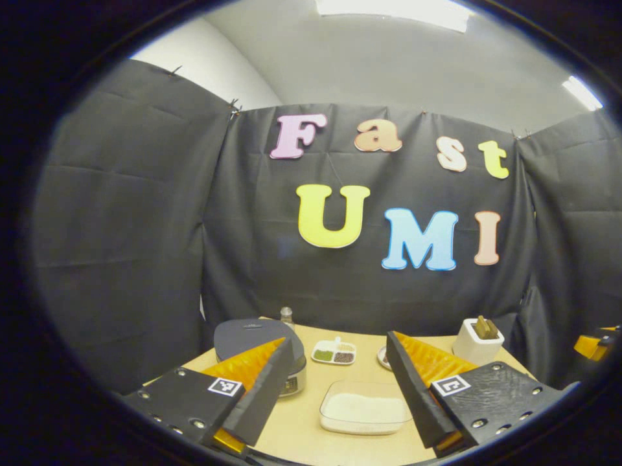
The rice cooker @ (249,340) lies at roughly 0.48 m from the camera.
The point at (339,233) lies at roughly 0.93 m from the camera.
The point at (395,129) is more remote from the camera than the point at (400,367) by 0.78 m.
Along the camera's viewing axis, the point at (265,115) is 1.10 m out.
